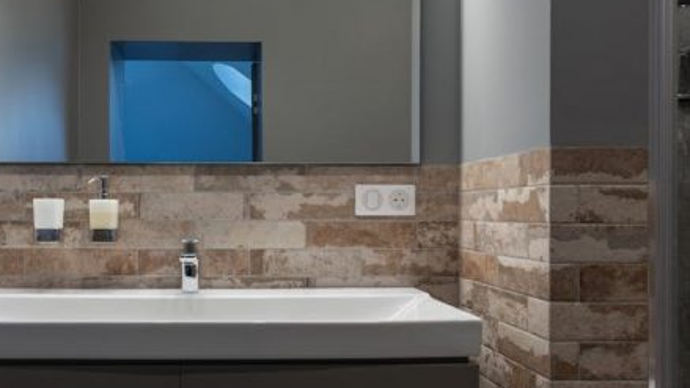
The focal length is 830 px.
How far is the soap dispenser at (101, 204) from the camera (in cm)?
207.8
